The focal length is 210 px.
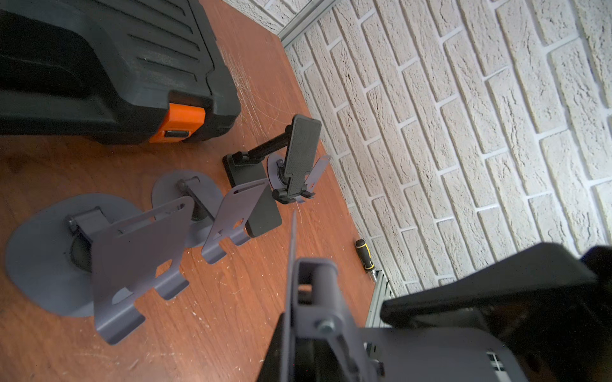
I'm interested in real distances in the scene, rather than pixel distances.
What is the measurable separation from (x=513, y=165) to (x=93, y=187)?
0.715 meters

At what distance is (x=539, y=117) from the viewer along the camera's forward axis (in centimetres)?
44.2

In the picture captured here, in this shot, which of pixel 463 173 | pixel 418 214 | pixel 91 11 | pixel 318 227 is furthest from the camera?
pixel 418 214

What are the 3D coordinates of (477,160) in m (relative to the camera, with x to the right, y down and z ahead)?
(0.417, -0.082, 0.506)

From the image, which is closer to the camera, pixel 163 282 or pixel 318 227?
pixel 163 282

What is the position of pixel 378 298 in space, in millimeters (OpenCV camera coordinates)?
(220, 271, 612)

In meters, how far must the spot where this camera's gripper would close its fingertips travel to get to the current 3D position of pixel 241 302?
0.186

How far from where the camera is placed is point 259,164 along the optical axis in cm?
34.2

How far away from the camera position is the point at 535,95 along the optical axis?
1.436ft

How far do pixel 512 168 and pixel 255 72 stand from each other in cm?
59.5

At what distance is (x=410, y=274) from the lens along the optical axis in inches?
25.66

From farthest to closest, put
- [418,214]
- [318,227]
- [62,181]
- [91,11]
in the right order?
1. [418,214]
2. [318,227]
3. [62,181]
4. [91,11]

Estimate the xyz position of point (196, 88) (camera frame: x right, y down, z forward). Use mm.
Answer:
(-94, -91, 193)

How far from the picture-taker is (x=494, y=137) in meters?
0.482

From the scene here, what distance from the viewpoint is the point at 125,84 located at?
0.150m

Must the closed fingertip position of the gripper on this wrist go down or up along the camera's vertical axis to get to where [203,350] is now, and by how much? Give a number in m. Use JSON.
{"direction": "down", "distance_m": 0.087}

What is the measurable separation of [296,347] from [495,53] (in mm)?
650

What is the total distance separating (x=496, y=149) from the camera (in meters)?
0.486

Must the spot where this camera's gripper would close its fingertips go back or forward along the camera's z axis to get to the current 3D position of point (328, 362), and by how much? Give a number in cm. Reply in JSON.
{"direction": "back", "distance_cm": 3.1}

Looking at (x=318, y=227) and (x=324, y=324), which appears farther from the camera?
(x=318, y=227)

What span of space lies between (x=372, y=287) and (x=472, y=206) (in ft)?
1.062

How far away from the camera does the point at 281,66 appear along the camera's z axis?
1.810 ft

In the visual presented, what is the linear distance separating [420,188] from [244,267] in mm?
509

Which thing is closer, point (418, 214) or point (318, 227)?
point (318, 227)

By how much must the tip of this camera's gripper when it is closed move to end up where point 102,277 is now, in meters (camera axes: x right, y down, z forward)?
(-0.107, -0.010, 0.019)

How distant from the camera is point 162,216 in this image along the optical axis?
0.134m

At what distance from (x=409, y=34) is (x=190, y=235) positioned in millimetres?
620
